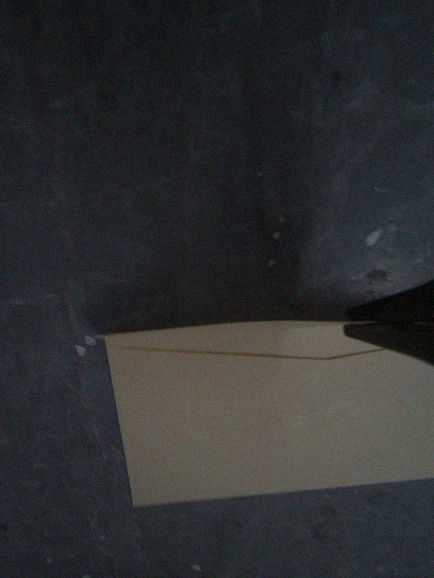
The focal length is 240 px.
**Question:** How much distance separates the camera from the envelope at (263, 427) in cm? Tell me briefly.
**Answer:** The envelope at (263, 427) is at a depth of 13.3 cm.

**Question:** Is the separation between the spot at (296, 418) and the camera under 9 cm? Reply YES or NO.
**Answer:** NO

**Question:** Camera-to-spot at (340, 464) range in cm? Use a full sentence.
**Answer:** The spot at (340, 464) has a depth from the camera of 13.9 cm.

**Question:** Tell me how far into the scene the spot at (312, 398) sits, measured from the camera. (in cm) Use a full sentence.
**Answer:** The spot at (312, 398) lies at roughly 13.2 cm from the camera.

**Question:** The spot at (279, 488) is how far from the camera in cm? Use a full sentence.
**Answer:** From the viewpoint of this photo, the spot at (279, 488) is 13.9 cm away.

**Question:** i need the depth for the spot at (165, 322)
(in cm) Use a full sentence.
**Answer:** From the viewpoint of this photo, the spot at (165, 322) is 12.5 cm away.

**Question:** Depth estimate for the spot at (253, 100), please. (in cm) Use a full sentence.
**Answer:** The distance from the camera to the spot at (253, 100) comes out to 11.9 cm.

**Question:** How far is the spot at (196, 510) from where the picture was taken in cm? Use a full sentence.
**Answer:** The spot at (196, 510) lies at roughly 13.8 cm from the camera.

